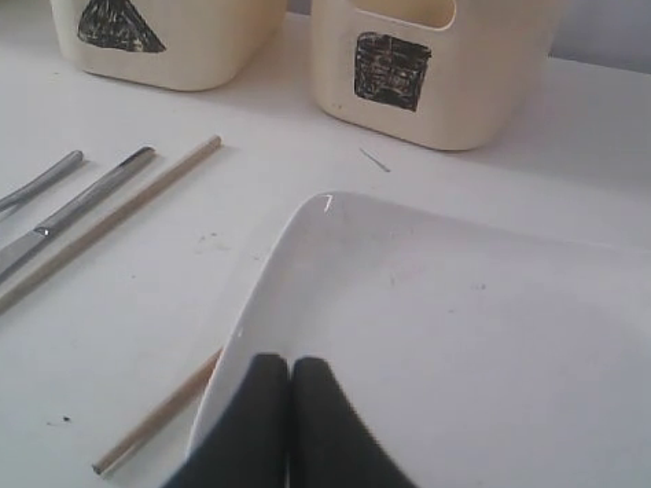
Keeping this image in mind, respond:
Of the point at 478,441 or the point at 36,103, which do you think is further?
the point at 36,103

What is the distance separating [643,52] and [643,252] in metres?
0.39

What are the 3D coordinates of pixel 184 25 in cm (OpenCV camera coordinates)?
(-11.2, -17.4, 52.9)

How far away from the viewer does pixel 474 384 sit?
34.2 centimetres

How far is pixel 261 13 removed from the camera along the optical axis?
0.62 meters

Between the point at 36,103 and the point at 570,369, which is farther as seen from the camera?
the point at 36,103

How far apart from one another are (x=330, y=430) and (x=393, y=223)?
0.35m

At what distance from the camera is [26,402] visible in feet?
1.03

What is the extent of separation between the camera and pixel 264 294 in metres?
0.38

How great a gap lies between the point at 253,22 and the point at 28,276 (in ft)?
1.10

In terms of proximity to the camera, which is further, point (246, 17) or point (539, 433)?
point (246, 17)

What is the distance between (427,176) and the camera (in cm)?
49.3

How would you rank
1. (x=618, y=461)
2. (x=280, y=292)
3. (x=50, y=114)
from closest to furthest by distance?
1. (x=618, y=461)
2. (x=280, y=292)
3. (x=50, y=114)

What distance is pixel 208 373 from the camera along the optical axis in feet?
1.10

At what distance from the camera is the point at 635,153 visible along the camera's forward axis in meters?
0.54

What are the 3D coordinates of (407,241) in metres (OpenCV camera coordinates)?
(0.051, -0.002, 0.428)

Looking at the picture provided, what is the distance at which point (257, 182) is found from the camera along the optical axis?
0.47 m

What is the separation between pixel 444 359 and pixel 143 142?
0.28 m

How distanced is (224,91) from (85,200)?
7.62 inches

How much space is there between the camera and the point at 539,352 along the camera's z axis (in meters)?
0.36

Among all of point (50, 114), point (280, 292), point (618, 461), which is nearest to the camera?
point (618, 461)

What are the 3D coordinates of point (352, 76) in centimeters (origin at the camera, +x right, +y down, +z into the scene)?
(2.1, -12.9, 51.7)

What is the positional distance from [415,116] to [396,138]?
2.8 centimetres
